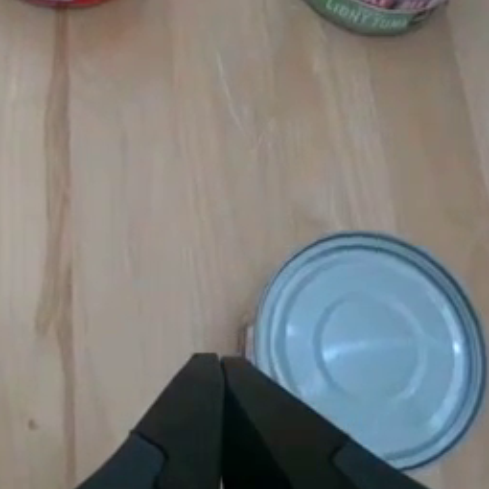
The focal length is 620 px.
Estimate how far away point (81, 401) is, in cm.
22.8
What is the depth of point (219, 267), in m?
0.251
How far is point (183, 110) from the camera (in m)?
0.271
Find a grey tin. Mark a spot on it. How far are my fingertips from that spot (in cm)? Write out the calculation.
Where the fingertips would meet: at (228, 377), depth: about 10.9 cm
Grey tin: at (369, 344), depth: about 21.7 cm
Forward = object depth - fingertip depth = 21.7 - 10.9 = 10.8 cm
Right of the fingertips: about 6.0 cm
Down from the fingertips: about 0.7 cm
Distance = sqrt(forward^2 + right^2 + down^2) = sqrt(10.8^2 + 6.0^2 + 0.7^2) = 12.4 cm
